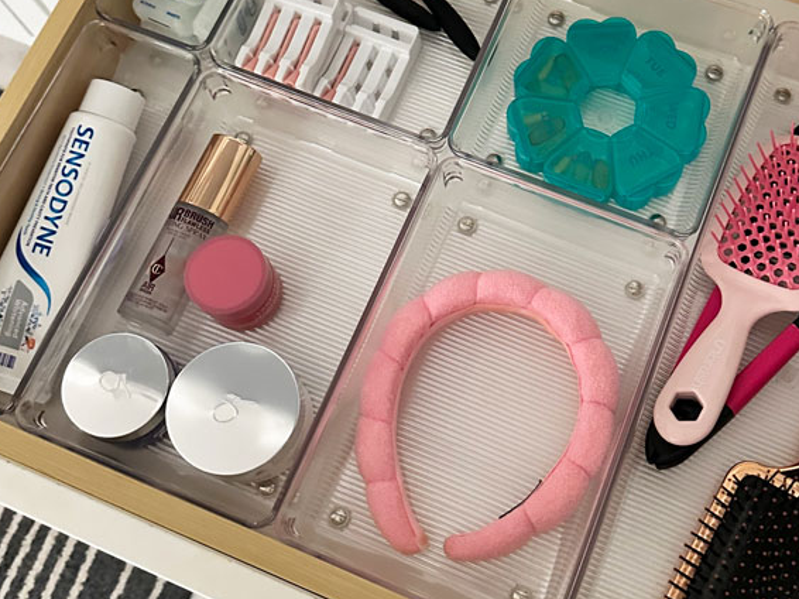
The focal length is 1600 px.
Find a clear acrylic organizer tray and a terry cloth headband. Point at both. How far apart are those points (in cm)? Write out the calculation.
Clear acrylic organizer tray: pixel (798, 399), depth ≈ 84.2 cm
Terry cloth headband: pixel (397, 368), depth ≈ 82.4 cm
Gap across the image ≈ 21.1 cm
Depth gap = 84.2 - 82.4 = 1.8 cm
Distance = √(gap across the image² + depth gap²) = √(21.1² + 1.8²) = 21.2 cm
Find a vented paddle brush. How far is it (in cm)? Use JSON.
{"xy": [784, 547], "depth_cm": 79.1}
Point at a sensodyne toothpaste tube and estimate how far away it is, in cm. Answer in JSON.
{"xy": [51, 239], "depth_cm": 84.4}
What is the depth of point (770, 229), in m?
0.831
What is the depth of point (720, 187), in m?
0.869
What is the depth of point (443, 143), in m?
0.872
